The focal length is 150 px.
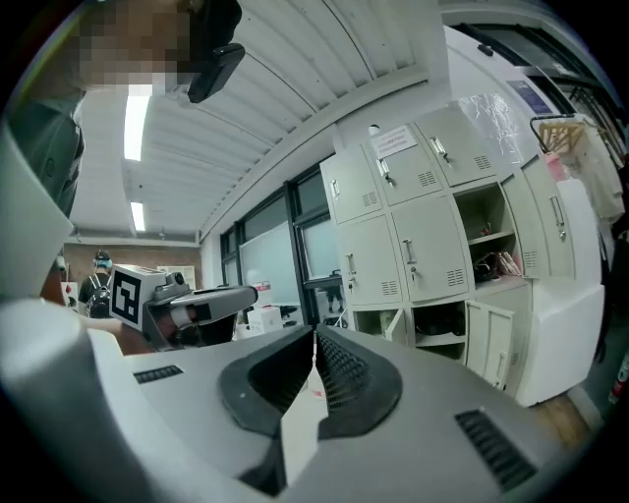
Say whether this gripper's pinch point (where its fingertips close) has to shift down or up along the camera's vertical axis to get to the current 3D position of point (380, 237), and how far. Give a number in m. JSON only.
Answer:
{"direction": "up", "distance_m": 0.124}

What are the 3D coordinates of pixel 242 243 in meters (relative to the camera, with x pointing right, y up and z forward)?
(-1.530, 0.193, 2.917)

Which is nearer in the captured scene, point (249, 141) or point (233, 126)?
point (233, 126)

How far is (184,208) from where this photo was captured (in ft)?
8.03

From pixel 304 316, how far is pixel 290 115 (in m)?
2.41

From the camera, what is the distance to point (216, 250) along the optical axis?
130.79 inches

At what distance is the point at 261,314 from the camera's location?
1460 millimetres

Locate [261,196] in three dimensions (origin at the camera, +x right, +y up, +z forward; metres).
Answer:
(-0.908, 0.944, 2.355)

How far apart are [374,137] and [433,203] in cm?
48.8

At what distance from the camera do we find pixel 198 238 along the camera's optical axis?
140.41 inches

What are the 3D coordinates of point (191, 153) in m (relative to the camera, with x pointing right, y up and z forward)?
(-1.637, 1.303, 1.393)

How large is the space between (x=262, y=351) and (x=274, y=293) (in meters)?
2.30

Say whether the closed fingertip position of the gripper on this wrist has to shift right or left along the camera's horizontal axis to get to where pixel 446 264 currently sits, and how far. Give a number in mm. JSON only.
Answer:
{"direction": "right", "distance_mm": 543}

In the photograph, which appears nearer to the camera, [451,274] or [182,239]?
[451,274]

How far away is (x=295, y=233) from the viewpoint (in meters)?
1.92

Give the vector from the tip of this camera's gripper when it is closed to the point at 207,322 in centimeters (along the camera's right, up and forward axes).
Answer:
(-12.1, -3.1, 3.7)

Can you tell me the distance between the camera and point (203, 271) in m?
3.54

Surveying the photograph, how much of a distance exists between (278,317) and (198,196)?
261.7 cm

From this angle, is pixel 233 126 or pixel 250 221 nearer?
pixel 233 126

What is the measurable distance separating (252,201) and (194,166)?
1100 millimetres

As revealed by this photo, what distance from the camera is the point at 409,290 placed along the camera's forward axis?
0.57 metres

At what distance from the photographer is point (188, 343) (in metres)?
0.15

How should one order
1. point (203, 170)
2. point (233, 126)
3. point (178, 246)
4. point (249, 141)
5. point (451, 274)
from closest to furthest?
point (451, 274) < point (233, 126) < point (249, 141) < point (203, 170) < point (178, 246)

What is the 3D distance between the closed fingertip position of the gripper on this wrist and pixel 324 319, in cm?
193.2

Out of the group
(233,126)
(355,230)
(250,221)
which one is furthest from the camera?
(250,221)

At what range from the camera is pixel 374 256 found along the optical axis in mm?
680

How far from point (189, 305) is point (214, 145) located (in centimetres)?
221.6
